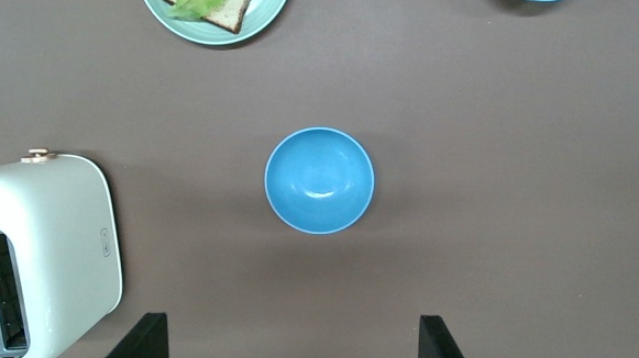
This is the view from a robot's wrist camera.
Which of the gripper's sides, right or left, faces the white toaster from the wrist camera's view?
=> left
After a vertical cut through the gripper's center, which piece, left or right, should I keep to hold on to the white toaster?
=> left
